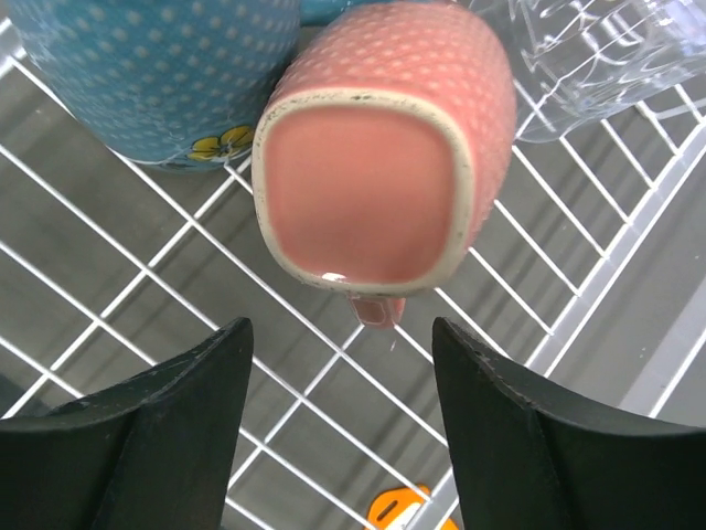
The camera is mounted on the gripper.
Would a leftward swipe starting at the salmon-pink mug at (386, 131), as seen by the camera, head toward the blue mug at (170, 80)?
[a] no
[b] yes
b
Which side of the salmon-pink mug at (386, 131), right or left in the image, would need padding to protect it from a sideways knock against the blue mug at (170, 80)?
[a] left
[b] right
a
